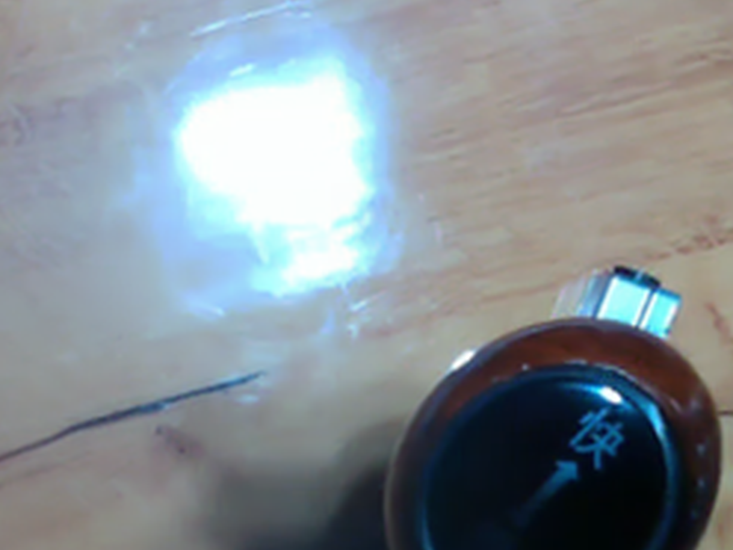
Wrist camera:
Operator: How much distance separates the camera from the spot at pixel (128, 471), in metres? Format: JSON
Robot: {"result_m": 0.429}
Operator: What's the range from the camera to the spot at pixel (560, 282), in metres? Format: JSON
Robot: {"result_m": 0.441}
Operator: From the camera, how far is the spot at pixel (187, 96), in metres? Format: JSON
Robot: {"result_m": 0.434}
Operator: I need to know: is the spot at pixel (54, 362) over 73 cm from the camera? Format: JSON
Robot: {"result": false}
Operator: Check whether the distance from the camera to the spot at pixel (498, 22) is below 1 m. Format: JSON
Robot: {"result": true}
